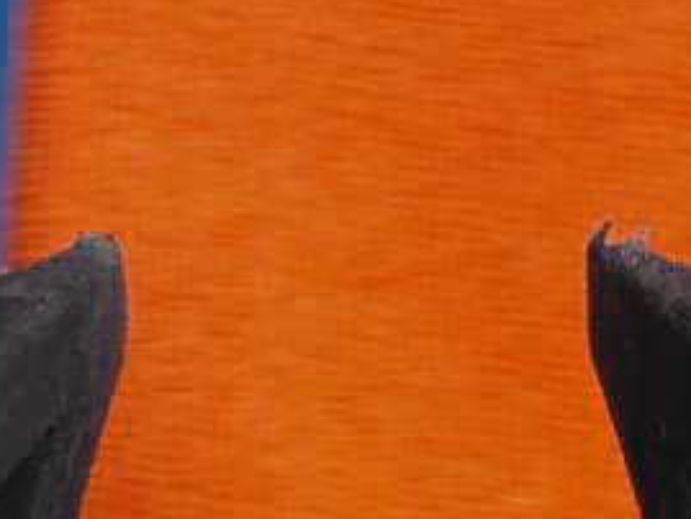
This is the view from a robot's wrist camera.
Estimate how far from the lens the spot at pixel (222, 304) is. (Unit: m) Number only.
0.235
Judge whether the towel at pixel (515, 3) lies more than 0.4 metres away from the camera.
No
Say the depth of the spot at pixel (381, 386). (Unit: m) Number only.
0.235
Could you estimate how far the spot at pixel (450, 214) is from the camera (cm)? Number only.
24.2
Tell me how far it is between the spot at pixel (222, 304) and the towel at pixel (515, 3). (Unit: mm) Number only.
65
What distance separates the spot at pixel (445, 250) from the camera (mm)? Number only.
241
